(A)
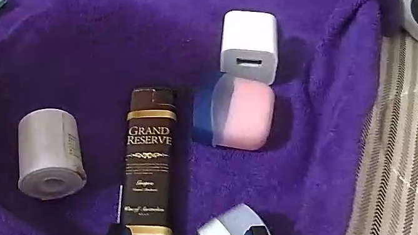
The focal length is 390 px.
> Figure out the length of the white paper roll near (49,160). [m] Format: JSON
{"answer_m": 0.040}
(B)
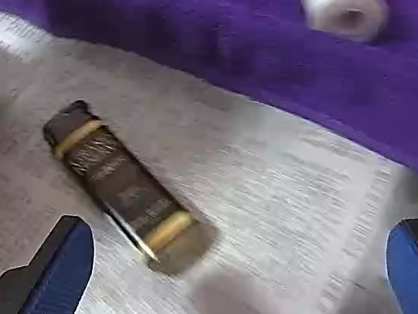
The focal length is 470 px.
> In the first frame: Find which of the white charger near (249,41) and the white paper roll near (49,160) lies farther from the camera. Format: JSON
{"answer": "white charger"}
